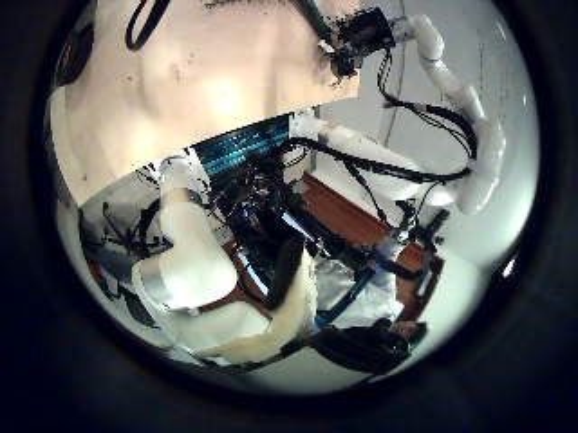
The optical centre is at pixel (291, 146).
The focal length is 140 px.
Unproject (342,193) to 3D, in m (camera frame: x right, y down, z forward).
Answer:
(0.630, 0.584, 1.573)

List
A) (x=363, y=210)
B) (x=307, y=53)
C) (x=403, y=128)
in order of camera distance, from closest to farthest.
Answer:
(x=307, y=53)
(x=403, y=128)
(x=363, y=210)

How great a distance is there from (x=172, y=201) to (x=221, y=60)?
0.295m

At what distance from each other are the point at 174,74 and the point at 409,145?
1383mm

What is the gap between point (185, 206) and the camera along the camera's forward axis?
0.601 ft

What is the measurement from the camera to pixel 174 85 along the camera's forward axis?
0.666ft

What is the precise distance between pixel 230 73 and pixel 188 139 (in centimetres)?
17.8

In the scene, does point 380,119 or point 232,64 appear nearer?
point 232,64

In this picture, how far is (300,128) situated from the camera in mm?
504

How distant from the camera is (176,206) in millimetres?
172

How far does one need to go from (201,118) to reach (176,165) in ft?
0.455

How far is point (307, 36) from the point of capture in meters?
0.355

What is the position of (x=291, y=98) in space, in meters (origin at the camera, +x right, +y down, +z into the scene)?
(0.002, -0.151, 0.415)

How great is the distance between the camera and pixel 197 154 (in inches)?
13.02

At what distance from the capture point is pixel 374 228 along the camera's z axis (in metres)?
1.197

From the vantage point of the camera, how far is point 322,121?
0.471m

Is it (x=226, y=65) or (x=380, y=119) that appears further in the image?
(x=380, y=119)

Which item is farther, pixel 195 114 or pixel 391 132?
pixel 391 132

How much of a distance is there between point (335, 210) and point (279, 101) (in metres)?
1.516

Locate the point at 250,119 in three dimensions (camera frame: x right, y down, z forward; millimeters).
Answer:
(-109, -71, 352)

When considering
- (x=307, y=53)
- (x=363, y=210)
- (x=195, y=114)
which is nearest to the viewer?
(x=195, y=114)

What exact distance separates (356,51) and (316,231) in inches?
32.06

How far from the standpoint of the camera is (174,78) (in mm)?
197
